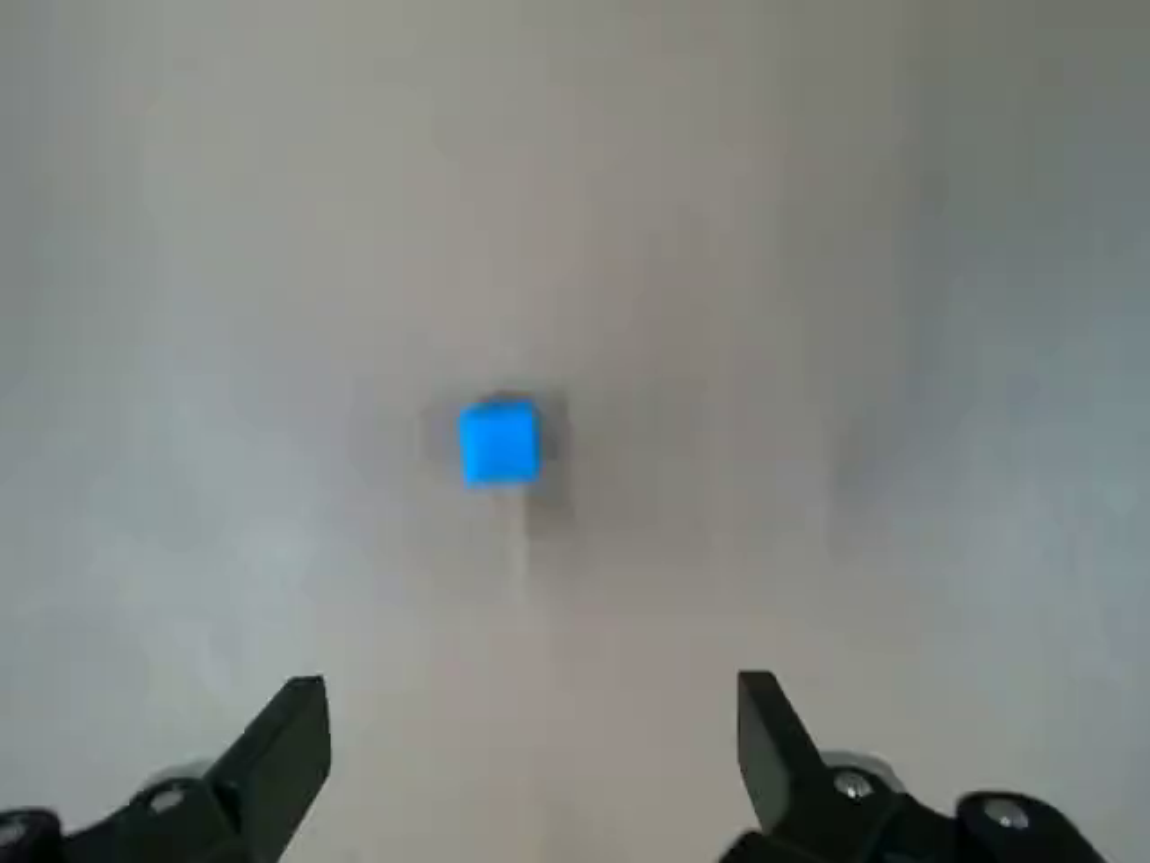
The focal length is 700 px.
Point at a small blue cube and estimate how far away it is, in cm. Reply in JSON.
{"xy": [496, 430], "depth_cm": 19.6}
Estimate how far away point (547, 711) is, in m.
0.220
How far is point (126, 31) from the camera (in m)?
0.193
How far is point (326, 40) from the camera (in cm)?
19.5
